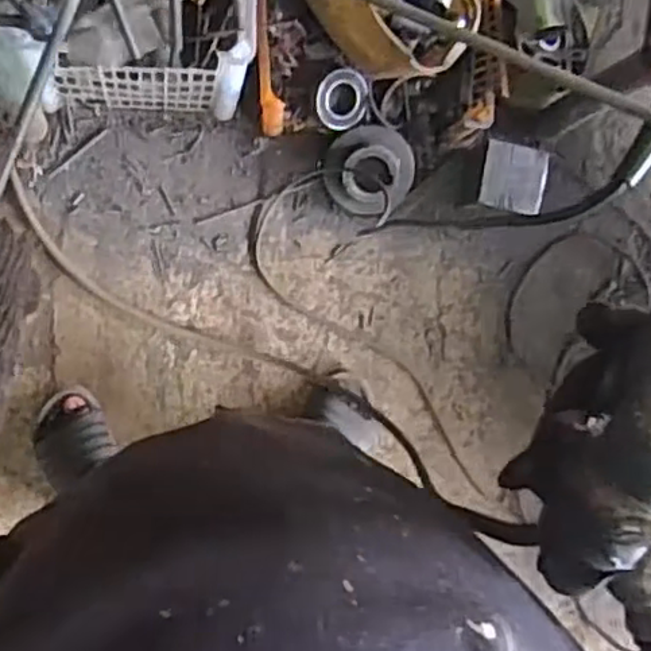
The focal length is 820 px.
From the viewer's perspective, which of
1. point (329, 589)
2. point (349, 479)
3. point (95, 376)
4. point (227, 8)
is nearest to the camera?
point (329, 589)

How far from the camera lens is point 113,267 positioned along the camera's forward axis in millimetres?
1230

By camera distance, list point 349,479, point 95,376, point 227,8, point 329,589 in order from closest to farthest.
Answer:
point 329,589 → point 349,479 → point 227,8 → point 95,376

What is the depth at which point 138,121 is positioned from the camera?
4.006ft

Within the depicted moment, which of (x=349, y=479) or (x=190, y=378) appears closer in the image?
(x=349, y=479)

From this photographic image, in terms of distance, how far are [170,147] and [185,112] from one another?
0.058 meters

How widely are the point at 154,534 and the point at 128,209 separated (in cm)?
101.1

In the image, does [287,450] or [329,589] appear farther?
[287,450]

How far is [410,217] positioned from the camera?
1.305 meters

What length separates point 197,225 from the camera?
1.248 meters

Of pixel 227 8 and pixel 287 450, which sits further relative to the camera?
pixel 227 8

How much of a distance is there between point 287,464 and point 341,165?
0.959 m

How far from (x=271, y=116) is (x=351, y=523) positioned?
3.101ft

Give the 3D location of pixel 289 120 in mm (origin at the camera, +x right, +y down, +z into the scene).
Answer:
(-56, -309, 1223)

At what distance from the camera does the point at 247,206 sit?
1262 millimetres

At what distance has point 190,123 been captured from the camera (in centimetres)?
123.6

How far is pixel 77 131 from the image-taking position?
1205 millimetres

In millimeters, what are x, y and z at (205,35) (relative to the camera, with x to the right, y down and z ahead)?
(-162, -391, 1083)

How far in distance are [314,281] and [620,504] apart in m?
1.020

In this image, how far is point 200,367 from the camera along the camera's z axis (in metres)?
1.254

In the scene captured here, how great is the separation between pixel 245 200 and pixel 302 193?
89 mm

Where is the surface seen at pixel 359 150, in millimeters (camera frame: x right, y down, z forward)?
(49, -264, 1228)

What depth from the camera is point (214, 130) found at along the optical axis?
48.88 inches
